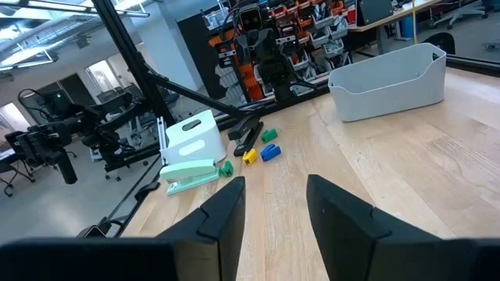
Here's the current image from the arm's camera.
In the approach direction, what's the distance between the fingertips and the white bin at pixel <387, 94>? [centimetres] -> 35.9 cm
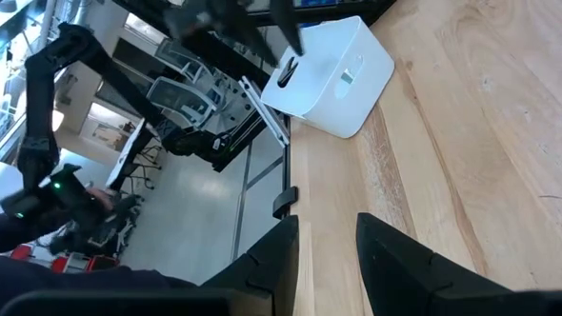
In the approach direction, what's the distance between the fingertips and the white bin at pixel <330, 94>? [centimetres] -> 28.5 cm
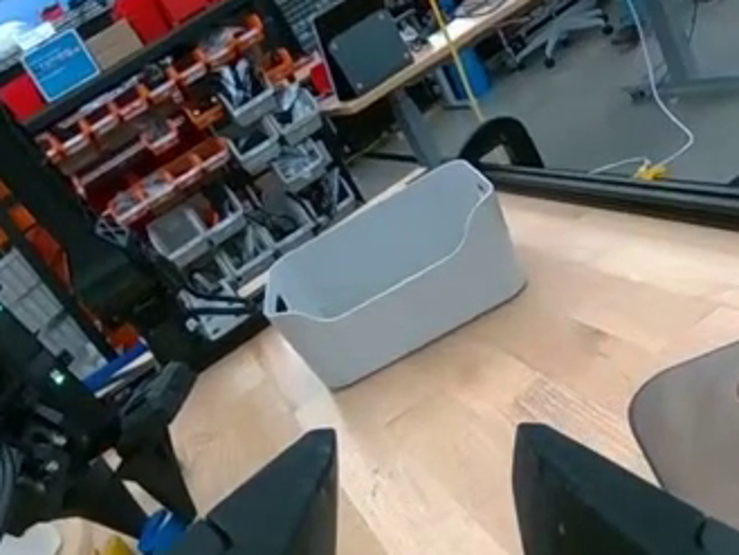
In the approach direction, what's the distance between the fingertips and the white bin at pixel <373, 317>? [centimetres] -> 41.1 cm
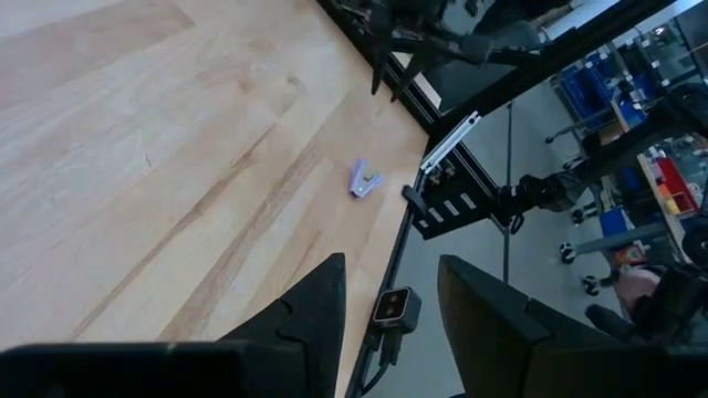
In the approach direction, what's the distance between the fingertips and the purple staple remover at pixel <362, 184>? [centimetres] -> 39.0 cm
